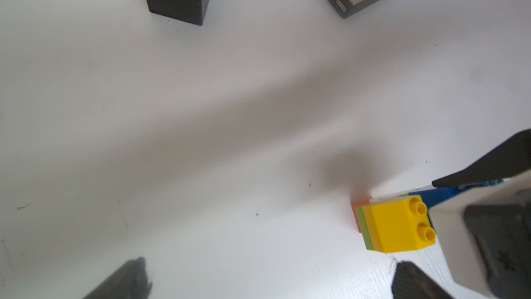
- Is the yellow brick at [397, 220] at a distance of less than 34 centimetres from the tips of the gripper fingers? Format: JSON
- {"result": true}
